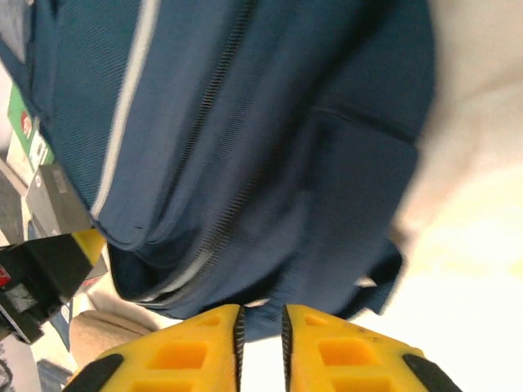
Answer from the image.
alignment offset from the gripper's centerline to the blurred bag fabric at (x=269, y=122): right 0.2 cm, up 4.6 cm
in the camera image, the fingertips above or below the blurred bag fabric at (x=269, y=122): below
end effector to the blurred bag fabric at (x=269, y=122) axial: 5.3 cm
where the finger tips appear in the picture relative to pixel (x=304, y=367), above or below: above
